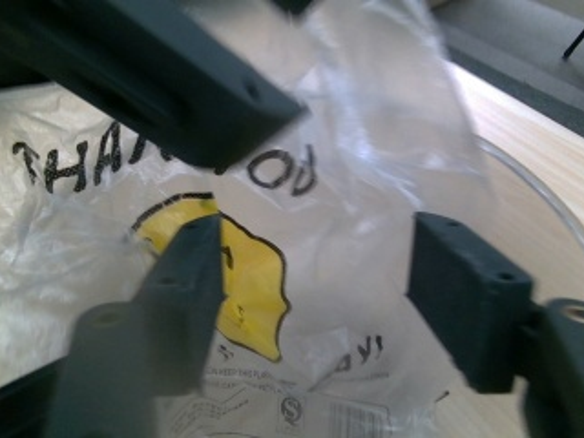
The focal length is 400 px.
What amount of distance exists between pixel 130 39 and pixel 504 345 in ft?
0.279

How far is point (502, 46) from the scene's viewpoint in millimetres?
1611

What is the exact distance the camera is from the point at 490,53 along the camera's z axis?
1586 mm

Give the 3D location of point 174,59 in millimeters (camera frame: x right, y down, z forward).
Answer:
(-20, -27, 67)

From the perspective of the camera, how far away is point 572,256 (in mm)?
294

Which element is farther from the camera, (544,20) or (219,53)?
(544,20)

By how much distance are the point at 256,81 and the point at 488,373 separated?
7.1cm

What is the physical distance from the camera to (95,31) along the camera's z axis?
6.5 cm

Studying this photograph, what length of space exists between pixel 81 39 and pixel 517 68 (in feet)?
5.894

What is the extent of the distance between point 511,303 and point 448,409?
0.654 ft

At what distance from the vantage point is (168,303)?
2.64 inches

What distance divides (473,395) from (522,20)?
6.490ft

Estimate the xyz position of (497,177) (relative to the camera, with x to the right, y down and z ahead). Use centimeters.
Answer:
(17.5, -3.5, 34.1)

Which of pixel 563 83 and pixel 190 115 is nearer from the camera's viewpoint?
pixel 190 115

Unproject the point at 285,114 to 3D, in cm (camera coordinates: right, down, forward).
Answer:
(-0.1, -2.1, 8.0)

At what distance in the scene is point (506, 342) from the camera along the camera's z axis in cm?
7.3

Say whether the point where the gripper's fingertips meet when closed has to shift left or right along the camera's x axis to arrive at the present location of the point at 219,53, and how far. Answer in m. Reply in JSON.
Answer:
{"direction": "left", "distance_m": 0.020}

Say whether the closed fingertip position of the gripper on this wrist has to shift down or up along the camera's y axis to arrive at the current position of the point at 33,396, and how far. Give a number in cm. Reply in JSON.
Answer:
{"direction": "down", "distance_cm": 1.9}

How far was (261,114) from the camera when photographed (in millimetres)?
77

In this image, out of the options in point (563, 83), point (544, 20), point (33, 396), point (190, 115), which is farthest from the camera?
point (544, 20)

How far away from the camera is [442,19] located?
1747 mm

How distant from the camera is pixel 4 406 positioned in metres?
0.053

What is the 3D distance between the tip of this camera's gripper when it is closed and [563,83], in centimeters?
175.4

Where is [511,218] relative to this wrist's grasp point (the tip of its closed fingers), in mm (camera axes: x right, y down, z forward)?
(167, -7, 203)

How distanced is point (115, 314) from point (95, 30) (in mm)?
47

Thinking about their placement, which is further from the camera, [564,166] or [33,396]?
[564,166]

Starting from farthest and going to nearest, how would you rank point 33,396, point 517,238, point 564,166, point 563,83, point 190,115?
point 563,83 → point 564,166 → point 517,238 → point 190,115 → point 33,396
